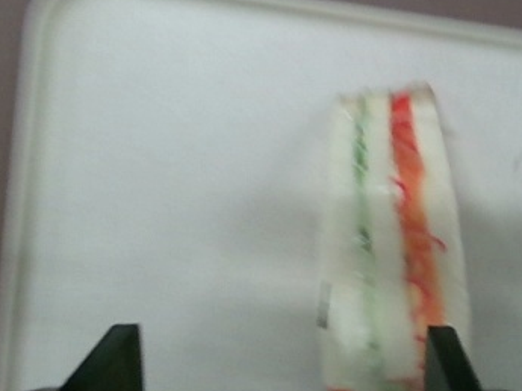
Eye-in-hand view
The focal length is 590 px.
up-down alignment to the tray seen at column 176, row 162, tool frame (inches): up: 1.1
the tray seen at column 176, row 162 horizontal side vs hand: left
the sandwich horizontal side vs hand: right
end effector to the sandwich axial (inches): 3.1
